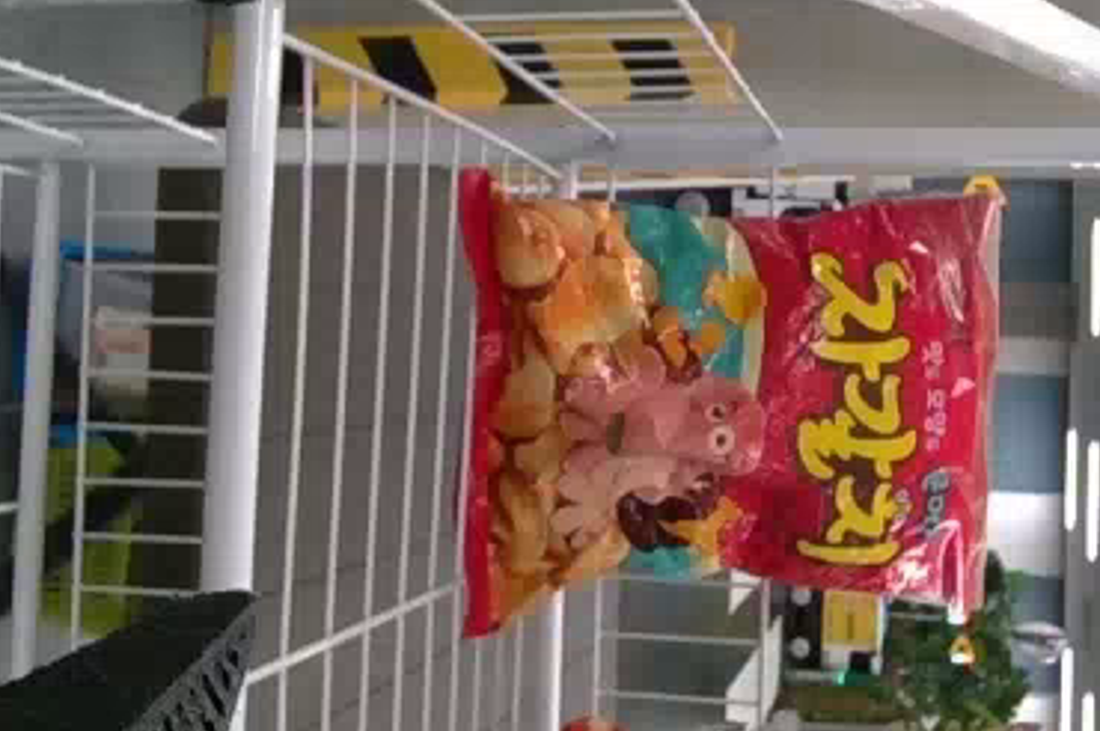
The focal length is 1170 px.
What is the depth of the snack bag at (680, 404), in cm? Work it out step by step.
Physical size ≈ 20.8 cm
Endpoints: (477, 404), (988, 404)
Apparent size = 988 - 477 = 511 px
Depth = focal length × physical size / apparent size = 1170 × 20.8 / 511 = 47.6 cm
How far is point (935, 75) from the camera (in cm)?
155.3
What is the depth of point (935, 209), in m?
0.492
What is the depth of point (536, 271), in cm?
42.9
